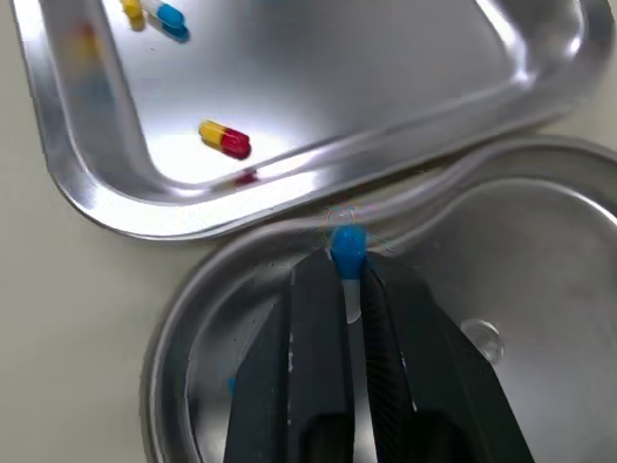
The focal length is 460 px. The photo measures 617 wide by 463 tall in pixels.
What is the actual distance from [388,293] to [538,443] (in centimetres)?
10.1

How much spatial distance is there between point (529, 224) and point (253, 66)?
5.00 inches

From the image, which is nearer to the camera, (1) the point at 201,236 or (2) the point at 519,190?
(1) the point at 201,236

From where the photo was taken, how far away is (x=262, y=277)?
150 millimetres

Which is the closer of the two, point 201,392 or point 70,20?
point 201,392

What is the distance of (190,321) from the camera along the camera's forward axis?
0.447 feet

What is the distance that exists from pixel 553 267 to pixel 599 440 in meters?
0.056

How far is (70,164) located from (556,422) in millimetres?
177

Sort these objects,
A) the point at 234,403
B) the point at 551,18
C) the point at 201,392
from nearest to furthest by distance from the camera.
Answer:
the point at 234,403 < the point at 201,392 < the point at 551,18

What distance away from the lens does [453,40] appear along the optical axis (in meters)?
0.197

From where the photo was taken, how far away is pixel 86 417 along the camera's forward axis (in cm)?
14.5

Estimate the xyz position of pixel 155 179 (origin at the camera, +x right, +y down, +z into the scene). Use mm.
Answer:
(-57, -19, 168)

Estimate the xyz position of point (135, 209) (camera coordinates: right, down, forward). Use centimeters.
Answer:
(-5.5, -0.7, 14.3)

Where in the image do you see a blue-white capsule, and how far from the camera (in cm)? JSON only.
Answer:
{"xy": [348, 251], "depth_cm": 10.1}

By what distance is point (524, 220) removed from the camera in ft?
0.543

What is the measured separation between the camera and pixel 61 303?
0.157m

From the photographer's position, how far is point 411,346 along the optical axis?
6.7cm

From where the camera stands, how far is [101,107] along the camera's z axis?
0.557 feet
